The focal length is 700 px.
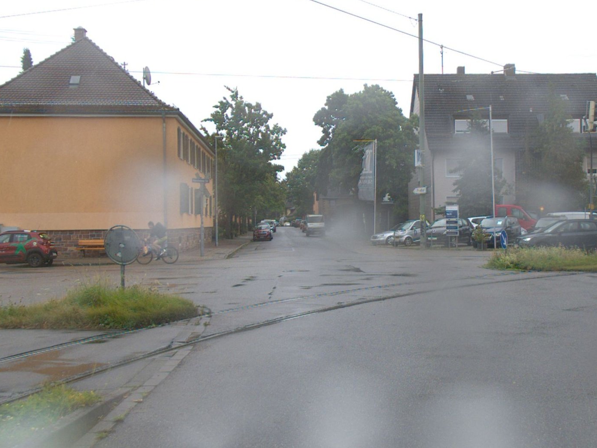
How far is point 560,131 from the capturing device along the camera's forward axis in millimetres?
51657

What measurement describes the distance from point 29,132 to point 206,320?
2667cm

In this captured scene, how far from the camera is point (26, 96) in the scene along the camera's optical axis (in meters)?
35.2

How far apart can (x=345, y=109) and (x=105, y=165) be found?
23839 mm

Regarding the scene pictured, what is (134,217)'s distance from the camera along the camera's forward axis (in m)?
34.6

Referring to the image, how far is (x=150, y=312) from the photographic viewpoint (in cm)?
1119

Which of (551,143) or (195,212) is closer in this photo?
(195,212)

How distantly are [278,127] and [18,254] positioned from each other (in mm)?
34777

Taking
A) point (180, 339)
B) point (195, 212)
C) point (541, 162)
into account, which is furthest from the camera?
point (541, 162)

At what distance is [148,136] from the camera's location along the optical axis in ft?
113

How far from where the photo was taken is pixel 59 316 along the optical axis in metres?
10.7

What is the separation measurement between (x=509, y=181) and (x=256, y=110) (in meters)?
21.3

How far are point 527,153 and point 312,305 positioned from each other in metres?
43.9

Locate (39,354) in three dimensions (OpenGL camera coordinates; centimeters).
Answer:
(-307, -148, -847)

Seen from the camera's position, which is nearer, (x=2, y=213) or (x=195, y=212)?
(x=2, y=213)

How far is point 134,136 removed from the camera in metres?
34.6

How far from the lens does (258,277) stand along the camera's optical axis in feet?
64.0

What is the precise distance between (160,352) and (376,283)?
29.8 feet

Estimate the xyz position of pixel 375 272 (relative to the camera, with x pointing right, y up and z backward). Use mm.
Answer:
(2292, -1368, -20558)

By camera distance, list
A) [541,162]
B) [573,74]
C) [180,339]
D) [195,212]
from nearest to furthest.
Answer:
[180,339], [195,212], [541,162], [573,74]

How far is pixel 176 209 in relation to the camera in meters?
34.7

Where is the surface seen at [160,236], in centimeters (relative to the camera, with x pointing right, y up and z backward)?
(-568, -49, -2912)
